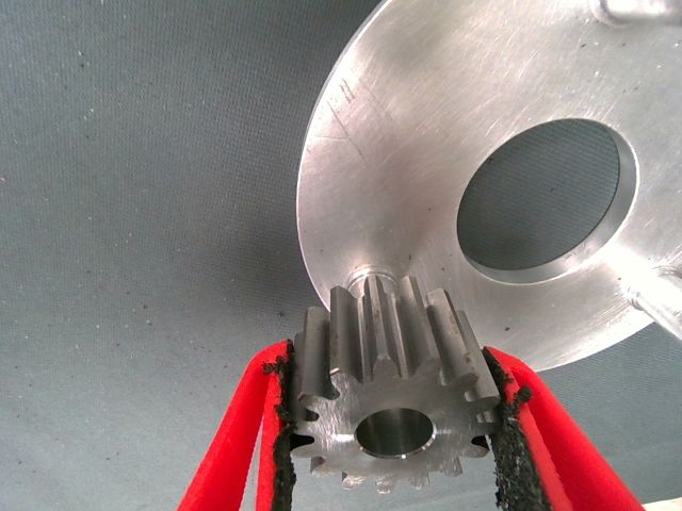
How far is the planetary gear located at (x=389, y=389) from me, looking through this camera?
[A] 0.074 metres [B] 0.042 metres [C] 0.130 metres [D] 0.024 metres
A
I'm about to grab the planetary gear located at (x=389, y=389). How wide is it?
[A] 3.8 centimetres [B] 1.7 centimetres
A
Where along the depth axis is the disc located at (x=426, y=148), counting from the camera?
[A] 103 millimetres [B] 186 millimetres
A
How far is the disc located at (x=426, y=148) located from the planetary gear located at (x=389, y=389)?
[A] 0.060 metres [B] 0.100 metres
A
